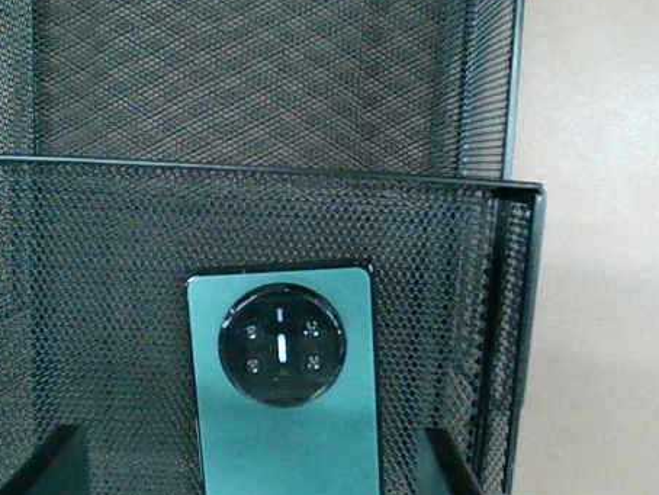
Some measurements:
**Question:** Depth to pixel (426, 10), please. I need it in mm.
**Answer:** 325 mm.

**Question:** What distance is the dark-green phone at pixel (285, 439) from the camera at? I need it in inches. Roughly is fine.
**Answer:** Around 8 in.

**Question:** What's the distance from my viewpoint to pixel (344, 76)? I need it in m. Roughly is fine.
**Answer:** 0.33 m.

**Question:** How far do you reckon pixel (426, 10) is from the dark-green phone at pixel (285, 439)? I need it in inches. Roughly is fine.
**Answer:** Straight line: 10 in.

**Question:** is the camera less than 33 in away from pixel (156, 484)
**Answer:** Yes

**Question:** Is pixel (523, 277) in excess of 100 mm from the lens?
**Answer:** Yes

